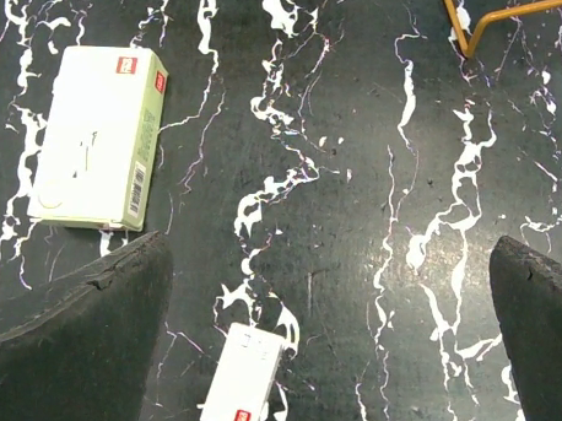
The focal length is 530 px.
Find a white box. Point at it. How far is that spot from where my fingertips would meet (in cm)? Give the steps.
Where the fingertips would meet: at (329, 247), depth ≈ 14.9 cm
White box: at (96, 157), depth ≈ 30.9 cm
Forward = object depth − fingertip depth = 30.9 − 14.9 = 16.0 cm
Right of the fingertips ≈ -13.8 cm
Down from the fingertips ≈ -3.3 cm
Total distance = √(forward² + right² + down²) = √(16.0² + (-13.8)² + (-3.3)²) = 21.4 cm
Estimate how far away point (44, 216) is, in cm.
29.9
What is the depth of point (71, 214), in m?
0.299
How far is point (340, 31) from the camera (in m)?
0.367
